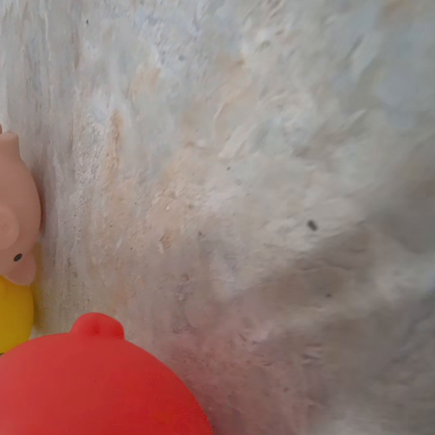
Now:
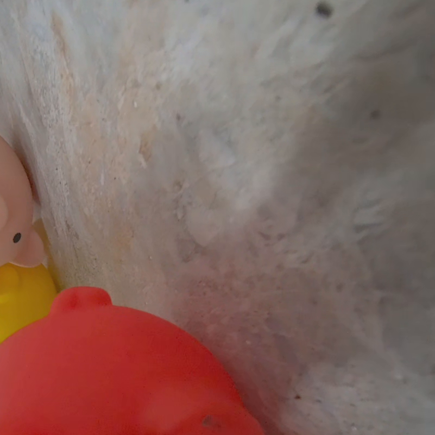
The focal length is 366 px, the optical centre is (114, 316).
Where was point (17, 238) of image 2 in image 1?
[17, 257]
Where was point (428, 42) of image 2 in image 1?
[361, 272]
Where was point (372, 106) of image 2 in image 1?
[328, 290]
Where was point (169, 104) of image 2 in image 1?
[196, 221]
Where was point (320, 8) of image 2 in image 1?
[310, 223]
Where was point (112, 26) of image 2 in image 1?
[165, 149]
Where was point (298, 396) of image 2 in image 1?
out of view
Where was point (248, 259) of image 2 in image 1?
[227, 349]
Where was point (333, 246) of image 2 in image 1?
[288, 361]
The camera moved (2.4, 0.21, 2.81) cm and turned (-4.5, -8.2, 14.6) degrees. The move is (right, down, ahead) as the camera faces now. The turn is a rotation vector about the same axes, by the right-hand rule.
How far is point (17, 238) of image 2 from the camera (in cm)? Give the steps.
Same point in image 1: (17, 257)
Lens distortion: small, but non-square pixels can throw off triangulation
Depth by eye: about 26.8 cm
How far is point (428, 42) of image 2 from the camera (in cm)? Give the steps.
Same point in image 1: (361, 272)
Lens distortion: small, but non-square pixels can throw off triangulation
Depth by eye: about 5.1 cm
